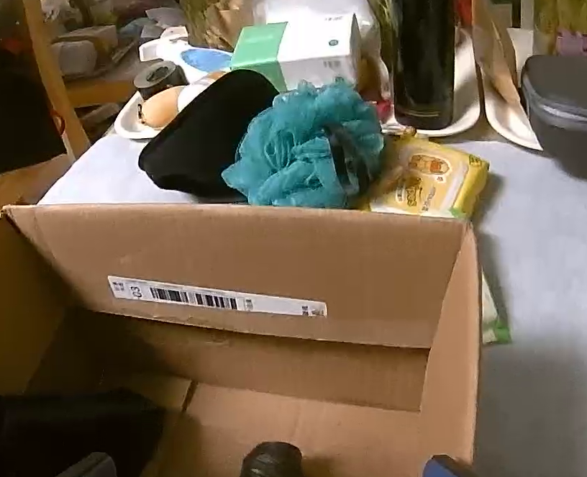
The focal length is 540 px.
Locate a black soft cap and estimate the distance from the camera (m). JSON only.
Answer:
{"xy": [208, 134], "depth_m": 0.445}

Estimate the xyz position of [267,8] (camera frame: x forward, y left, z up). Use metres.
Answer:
(0.657, 0.031, 0.300)

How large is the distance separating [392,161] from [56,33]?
3.303 ft

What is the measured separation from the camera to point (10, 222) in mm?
288

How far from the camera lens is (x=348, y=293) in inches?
10.21

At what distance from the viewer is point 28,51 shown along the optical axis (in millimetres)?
792

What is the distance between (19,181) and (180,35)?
33.2cm

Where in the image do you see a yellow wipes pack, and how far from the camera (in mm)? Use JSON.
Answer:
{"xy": [431, 174], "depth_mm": 440}

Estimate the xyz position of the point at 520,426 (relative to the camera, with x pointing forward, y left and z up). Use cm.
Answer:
(31.2, -14.9, -11.6)

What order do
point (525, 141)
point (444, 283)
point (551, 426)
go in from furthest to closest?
1. point (525, 141)
2. point (551, 426)
3. point (444, 283)

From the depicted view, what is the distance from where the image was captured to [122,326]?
1.092ft

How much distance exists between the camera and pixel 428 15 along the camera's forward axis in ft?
1.529

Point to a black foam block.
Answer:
(78,437)

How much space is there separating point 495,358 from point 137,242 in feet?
0.812

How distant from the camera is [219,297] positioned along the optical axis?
0.283 metres

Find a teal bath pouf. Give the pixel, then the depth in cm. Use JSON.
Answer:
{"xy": [308, 145], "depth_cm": 39.2}

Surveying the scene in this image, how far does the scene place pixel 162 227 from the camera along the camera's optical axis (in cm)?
26.4

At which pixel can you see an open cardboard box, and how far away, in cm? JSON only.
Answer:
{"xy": [237, 257], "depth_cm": 26.4}

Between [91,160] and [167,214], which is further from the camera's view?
[91,160]

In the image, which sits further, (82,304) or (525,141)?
(525,141)

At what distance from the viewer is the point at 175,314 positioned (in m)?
0.302

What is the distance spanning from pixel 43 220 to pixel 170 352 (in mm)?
121
